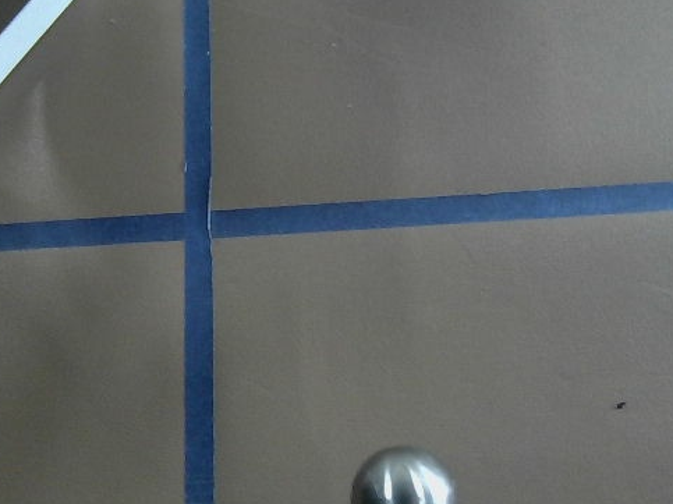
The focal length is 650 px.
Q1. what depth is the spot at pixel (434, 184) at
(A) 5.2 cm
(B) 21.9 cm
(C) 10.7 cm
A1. B

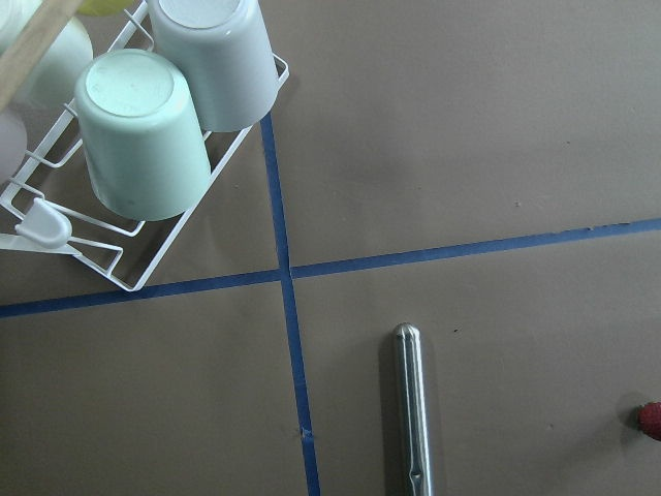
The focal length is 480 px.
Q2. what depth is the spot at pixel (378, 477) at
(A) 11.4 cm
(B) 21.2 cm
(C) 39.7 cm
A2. C

